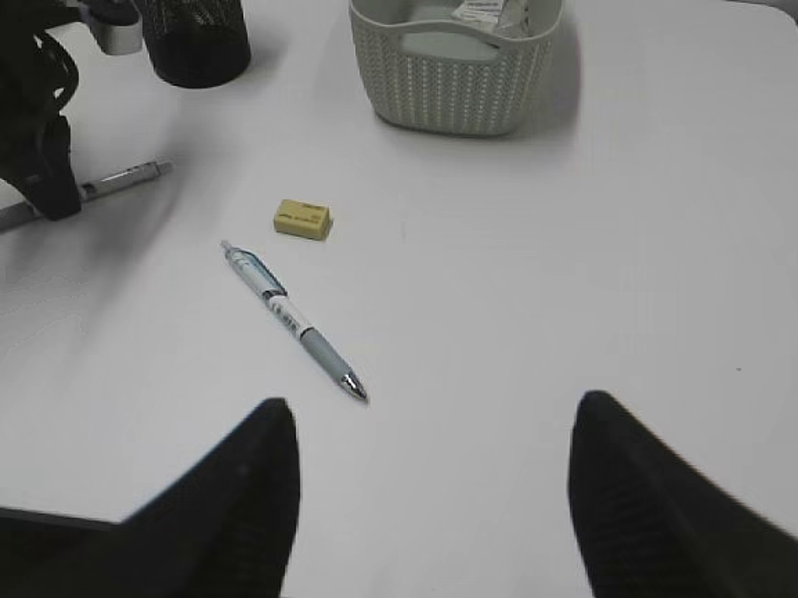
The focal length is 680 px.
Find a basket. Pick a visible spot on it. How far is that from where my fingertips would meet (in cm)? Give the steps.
Where the fingertips would meet: pixel (438, 449), depth ≈ 12.1 cm
Basket: pixel (457, 76), depth ≈ 46.1 cm
Ahead = object depth − fingertip depth = 46.1 − 12.1 = 34.0 cm
Right of the fingertips ≈ 0.9 cm
Down from the fingertips ≈ -18.1 cm
Total distance = √(ahead² + right² + down²) = √(34.0² + 0.9² + (-18.1)²) = 38.5 cm
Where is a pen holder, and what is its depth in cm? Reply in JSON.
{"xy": [194, 35], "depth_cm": 50.4}
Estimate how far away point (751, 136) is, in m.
0.525
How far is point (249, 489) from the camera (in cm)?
9.2
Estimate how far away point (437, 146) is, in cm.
50.4
